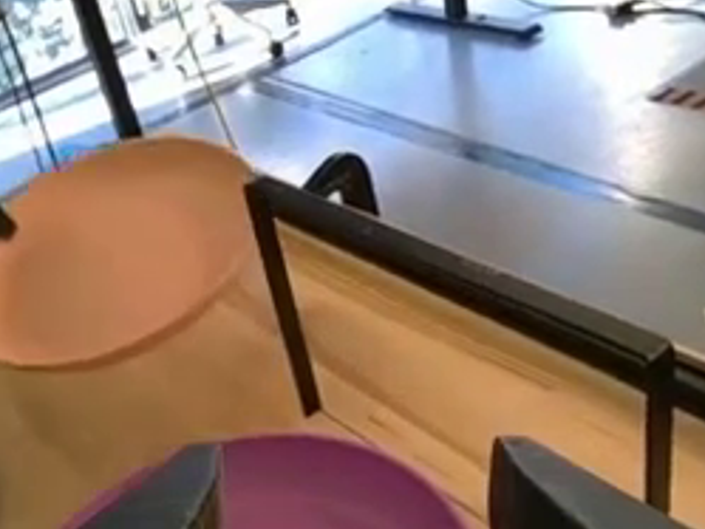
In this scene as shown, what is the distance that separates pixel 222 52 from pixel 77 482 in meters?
3.403

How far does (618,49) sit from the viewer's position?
3298mm

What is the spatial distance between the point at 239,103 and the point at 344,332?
305.2 cm

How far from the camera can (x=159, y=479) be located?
0.298 ft

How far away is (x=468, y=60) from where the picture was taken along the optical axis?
346.2cm

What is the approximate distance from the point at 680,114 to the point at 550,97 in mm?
426

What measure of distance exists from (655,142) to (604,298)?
0.764 metres

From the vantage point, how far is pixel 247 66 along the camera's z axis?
12.424ft

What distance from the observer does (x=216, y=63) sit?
3.752 metres

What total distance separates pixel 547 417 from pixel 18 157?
3.012 meters

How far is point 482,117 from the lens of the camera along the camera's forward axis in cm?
304.5

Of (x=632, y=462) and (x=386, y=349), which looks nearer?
(x=632, y=462)

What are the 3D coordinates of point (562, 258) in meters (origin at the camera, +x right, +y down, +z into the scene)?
(0.500, -0.010, 2.278)

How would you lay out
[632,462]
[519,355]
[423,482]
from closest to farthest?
[423,482] < [632,462] < [519,355]

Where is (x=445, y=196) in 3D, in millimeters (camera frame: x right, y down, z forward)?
(257, -187, 2640)

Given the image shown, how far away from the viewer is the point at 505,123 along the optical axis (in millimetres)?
2974

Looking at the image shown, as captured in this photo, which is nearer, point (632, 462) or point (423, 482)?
point (423, 482)

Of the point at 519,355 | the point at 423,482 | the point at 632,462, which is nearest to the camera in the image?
the point at 423,482

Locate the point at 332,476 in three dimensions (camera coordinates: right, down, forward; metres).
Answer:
(-0.009, 0.093, 0.400)

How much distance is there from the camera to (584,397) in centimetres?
51.2

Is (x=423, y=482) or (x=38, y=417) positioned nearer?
(x=423, y=482)

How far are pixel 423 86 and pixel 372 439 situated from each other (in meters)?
2.929

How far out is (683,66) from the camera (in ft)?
10.128
